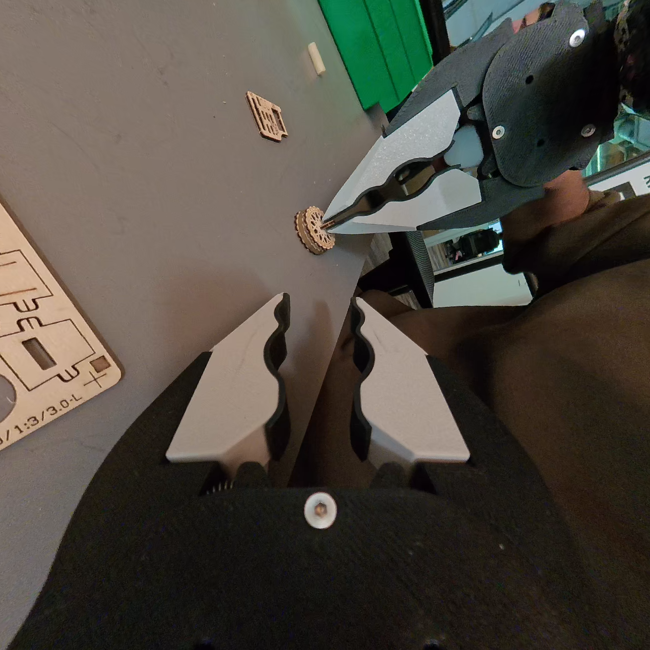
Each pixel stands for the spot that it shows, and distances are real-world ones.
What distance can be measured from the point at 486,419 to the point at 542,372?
16.9cm

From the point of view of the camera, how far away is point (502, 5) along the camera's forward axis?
3.655 meters

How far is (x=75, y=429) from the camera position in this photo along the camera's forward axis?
0.268ft

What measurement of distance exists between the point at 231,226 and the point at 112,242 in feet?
0.200

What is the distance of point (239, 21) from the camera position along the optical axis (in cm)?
19.7

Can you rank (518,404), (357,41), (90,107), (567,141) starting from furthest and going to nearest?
(357,41), (518,404), (567,141), (90,107)

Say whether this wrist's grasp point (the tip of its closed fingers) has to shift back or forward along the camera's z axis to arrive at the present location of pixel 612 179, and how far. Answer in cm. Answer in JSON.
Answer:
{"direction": "forward", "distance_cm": 48.1}

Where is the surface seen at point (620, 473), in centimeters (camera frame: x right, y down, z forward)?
(15.8, 8.0, 14.6)

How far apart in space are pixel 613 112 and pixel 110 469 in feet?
0.818

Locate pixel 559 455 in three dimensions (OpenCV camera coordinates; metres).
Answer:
(0.140, 0.078, 0.162)

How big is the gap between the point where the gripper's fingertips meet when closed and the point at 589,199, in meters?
0.299

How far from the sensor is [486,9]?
3629 millimetres

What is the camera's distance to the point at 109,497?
0.055 metres

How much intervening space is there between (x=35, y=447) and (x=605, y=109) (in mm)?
269

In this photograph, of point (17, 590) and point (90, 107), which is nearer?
point (17, 590)

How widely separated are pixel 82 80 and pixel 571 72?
0.217 meters

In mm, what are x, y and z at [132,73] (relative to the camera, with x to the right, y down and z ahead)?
(-85, -111, 121)

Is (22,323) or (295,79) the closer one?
(22,323)

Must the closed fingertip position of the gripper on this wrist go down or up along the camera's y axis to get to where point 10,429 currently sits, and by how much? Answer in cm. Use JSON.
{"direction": "down", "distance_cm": 4.1}

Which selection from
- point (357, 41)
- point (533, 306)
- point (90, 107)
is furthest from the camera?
point (357, 41)

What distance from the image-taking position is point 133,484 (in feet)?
0.189

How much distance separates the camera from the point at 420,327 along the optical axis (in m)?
0.277

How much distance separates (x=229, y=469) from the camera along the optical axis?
0.064 metres

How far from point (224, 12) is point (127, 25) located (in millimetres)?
100

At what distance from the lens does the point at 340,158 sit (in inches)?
11.71

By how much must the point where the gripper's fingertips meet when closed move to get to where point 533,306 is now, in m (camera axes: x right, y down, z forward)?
(0.191, -0.002, 0.097)

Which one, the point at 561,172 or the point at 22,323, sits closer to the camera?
the point at 22,323
